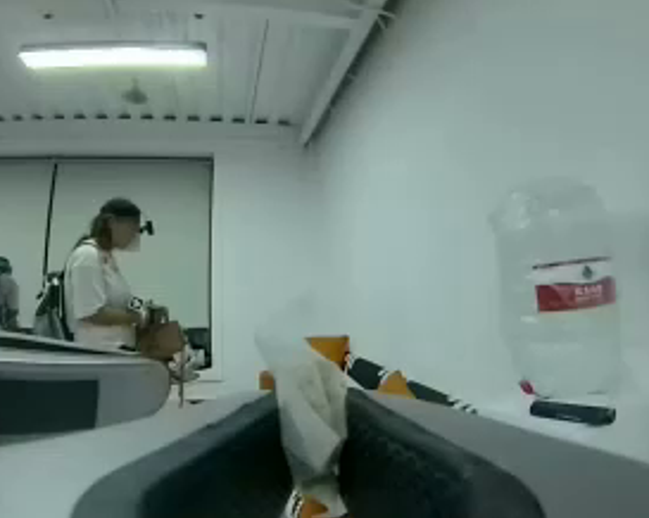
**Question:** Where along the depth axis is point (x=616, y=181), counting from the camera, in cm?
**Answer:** 73.3 cm or so.

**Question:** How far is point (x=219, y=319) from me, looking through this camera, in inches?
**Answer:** Roughly 128.7 in.

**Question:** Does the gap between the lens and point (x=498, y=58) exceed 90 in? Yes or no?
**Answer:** no

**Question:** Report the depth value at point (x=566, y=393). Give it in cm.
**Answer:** Roughly 65.8 cm.

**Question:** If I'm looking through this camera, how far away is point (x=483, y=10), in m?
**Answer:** About 1.113 m from the camera.

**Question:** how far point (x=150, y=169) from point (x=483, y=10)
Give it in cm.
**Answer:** Looks like 331.8 cm.

